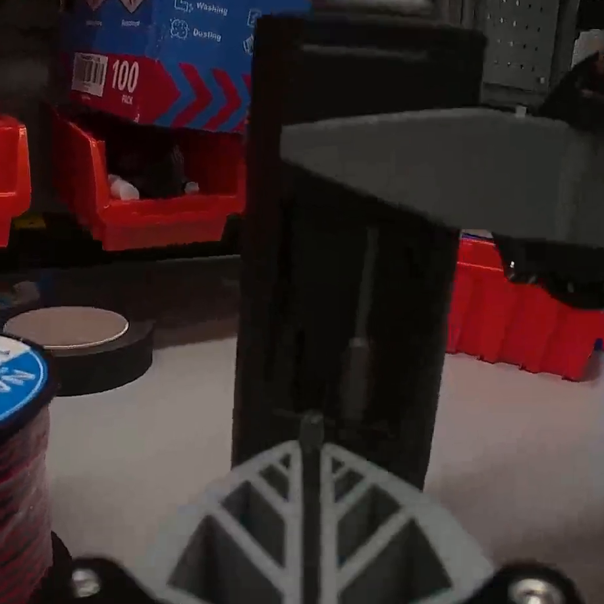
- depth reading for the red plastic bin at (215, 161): 44.4 cm
